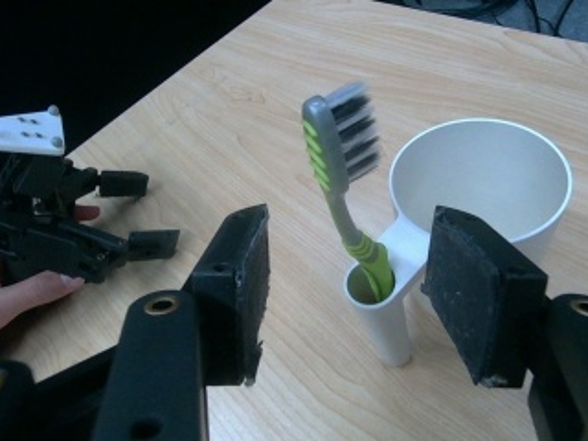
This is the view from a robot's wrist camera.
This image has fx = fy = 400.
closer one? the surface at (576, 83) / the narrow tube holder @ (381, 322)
narrow tube holder @ (381, 322)
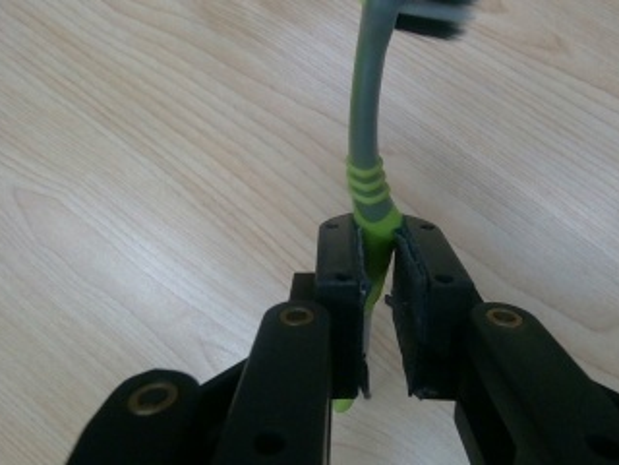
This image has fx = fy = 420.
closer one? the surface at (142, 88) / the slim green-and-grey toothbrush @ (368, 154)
slim green-and-grey toothbrush @ (368, 154)
